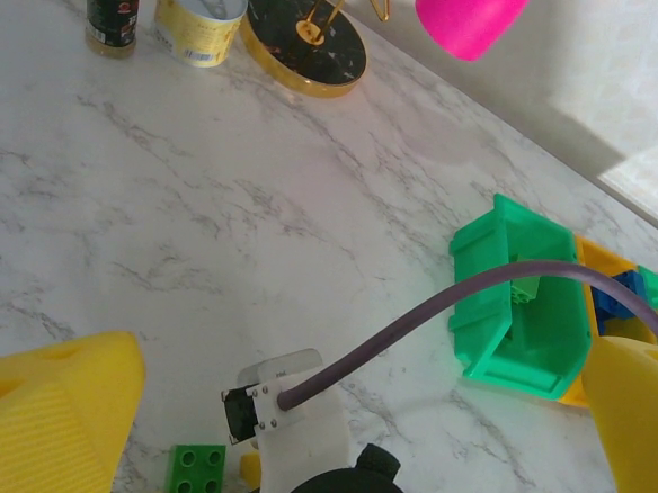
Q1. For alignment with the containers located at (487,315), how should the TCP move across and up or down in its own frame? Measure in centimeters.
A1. right: 11.2 cm, down: 20.1 cm

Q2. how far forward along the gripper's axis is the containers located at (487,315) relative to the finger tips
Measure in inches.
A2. roughly 9.5 in

